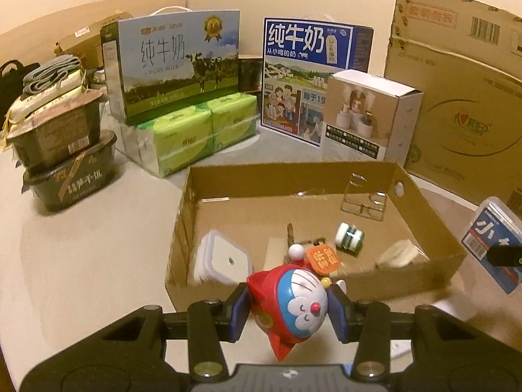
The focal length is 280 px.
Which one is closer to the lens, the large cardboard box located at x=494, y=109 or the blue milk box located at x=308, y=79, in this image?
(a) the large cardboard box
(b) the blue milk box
(a)
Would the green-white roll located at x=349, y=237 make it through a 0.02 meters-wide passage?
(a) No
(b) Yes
(a)
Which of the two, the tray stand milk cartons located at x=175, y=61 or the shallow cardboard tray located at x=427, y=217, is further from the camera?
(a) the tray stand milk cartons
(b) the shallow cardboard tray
(a)
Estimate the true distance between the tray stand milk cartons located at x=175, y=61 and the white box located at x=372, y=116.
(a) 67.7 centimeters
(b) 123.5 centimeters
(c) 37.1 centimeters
(c)
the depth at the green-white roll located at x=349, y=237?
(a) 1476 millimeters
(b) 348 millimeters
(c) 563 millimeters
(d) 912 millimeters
(b)
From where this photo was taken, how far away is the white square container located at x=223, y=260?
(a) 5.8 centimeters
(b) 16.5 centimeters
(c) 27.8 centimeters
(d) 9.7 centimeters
(c)
